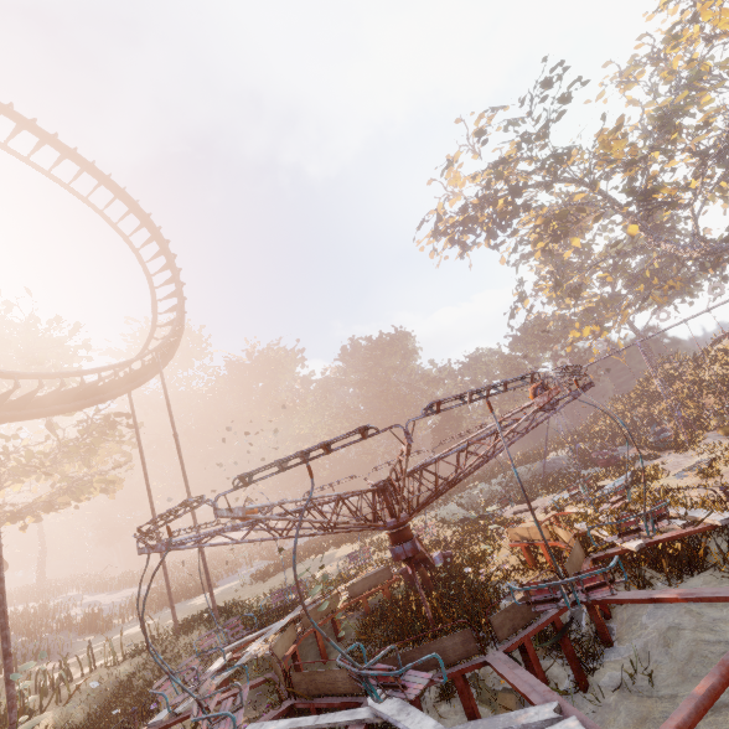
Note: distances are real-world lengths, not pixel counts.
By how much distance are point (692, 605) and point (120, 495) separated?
7415 centimetres

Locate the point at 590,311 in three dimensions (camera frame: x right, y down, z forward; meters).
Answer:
(29.89, -6.92, 52.04)

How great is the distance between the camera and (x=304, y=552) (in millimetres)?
30270

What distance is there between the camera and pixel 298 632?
31.3 ft

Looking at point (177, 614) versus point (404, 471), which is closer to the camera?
point (404, 471)

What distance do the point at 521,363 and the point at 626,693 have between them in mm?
61233

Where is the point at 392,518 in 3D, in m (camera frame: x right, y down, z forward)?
(0.65, 3.53, 8.96)

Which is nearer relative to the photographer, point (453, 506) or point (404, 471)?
point (404, 471)

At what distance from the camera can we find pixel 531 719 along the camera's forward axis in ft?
12.4

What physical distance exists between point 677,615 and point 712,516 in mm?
2151

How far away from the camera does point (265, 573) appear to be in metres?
24.8

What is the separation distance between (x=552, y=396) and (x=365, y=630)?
26.4 ft

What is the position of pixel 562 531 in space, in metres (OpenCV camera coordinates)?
(4.43, 3.73, 8.70)

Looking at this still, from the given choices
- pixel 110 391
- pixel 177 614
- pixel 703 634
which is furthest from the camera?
pixel 177 614

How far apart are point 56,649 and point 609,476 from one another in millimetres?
32019

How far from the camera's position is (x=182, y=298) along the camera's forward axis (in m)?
22.2

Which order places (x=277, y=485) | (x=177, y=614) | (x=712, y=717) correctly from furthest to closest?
(x=277, y=485) > (x=177, y=614) > (x=712, y=717)

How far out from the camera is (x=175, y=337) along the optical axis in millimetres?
20224

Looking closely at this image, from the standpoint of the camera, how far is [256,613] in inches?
601

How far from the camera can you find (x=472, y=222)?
3355 centimetres

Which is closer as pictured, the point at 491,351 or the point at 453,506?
the point at 453,506

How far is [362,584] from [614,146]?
34.6 meters

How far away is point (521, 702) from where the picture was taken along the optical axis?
19.2 ft
